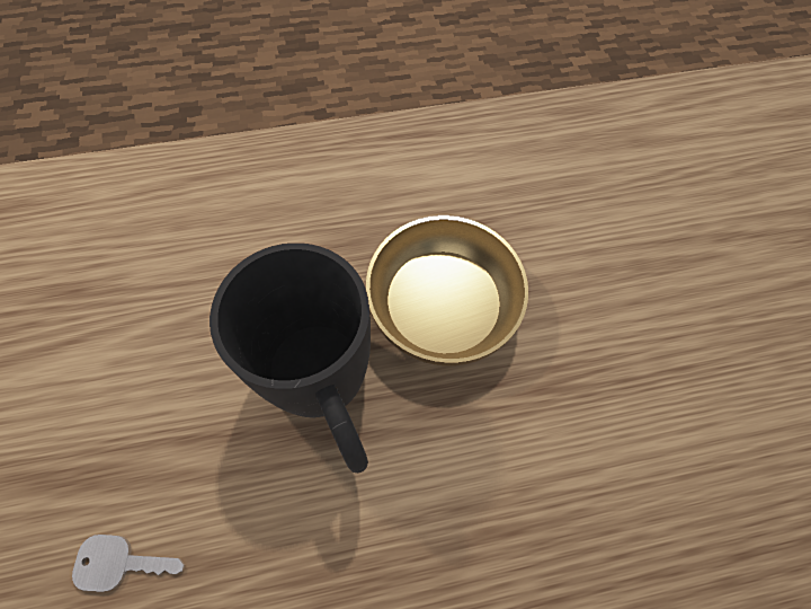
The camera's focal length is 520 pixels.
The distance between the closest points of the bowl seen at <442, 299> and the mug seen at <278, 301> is 0.8 centimetres.
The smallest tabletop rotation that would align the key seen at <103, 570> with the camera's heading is 90°.
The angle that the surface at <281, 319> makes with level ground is 84°.
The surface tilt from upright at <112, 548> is 90°.
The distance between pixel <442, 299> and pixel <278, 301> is 10.1 centimetres.
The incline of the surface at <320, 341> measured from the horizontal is 0°.
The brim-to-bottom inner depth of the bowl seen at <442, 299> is 2.2 centimetres.
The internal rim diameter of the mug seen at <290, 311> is 6.3 centimetres.
